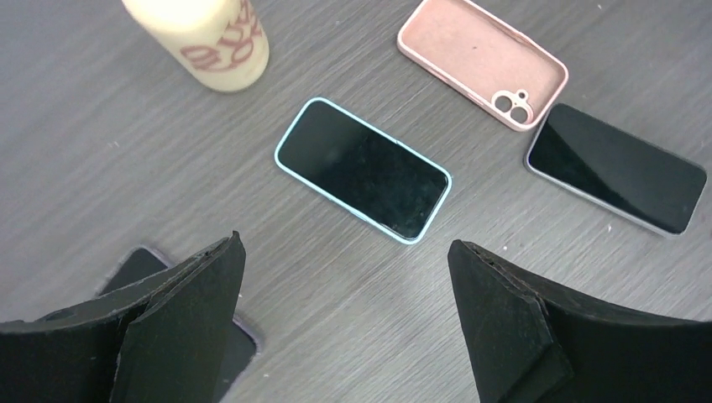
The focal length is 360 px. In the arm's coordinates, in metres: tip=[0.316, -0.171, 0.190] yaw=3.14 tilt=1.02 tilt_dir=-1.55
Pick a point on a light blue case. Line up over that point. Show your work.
Light blue case: pixel (325, 193)
Where the gripper would land: (359, 252)
Offset right in the picture ~ -0.029 m
Offset up in the picture ~ 0.051 m
Picture right, in the arm's axes = (cos(yaw), sin(yaw)) = (cos(3.14), sin(3.14)) = (-1.000, 0.002)
Picture up, in the arm's axes = (-sin(yaw), cos(yaw)) = (-0.002, -1.000)
Move = offset right * picture right + offset up * picture up = -0.029 * (-1.000, 0.002) + 0.051 * (-0.002, -1.000) = (0.029, -0.051) m
Target = tip + move = (0.316, -0.171) + (0.029, -0.051) = (0.345, -0.222) m
Distance to move = sqrt(0.029**2 + (-0.051)**2) = 0.059 m
Lined up already (within 0.02 m)? 0.059 >= 0.02, so no
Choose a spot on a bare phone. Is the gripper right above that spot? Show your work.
Bare phone: pixel (606, 165)
Where the gripper would land: (359, 252)
Offset right in the picture ~ 0.221 m
Offset up in the picture ~ 0.076 m
Picture right, in the arm's axes = (cos(yaw), sin(yaw)) = (cos(3.14), sin(3.14)) = (-1.000, 0.002)
Picture up, in the arm's axes = (-sin(yaw), cos(yaw)) = (-0.002, -1.000)
Move = offset right * picture right + offset up * picture up = 0.221 * (-1.000, 0.002) + 0.076 * (-0.002, -1.000) = (-0.221, -0.076) m
Target = tip + move = (0.316, -0.171) + (-0.221, -0.076) = (0.095, -0.247) m
Distance to move = sqrt((-0.221)**2 + (-0.076)**2) = 0.234 m
Lined up (within 0.02 m)? 0.234 >= 0.02, so no
